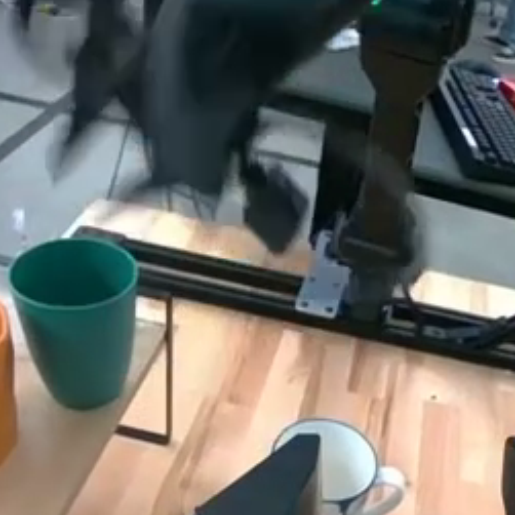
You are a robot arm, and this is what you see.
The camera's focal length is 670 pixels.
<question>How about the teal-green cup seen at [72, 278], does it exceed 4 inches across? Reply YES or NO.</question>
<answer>NO</answer>
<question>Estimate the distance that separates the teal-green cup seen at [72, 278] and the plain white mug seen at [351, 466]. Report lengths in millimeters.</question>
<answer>I get 252 millimeters.</answer>
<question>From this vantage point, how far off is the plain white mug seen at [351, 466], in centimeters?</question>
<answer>Depth: 53.2 centimeters.</answer>
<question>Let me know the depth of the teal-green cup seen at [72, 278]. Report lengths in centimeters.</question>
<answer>Estimated at 46.7 centimeters.</answer>
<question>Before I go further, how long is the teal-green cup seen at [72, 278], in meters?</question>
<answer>It's about 0.117 meters long.</answer>
